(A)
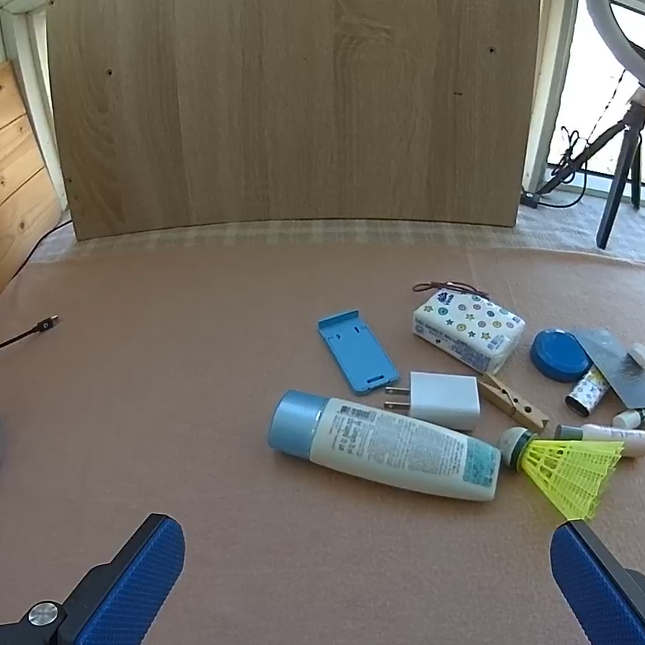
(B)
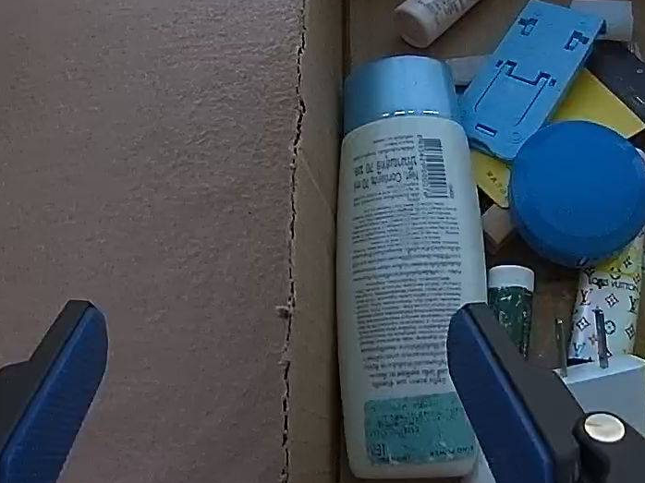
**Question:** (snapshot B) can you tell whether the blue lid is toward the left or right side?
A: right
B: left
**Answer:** A

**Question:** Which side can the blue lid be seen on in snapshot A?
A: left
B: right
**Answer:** B

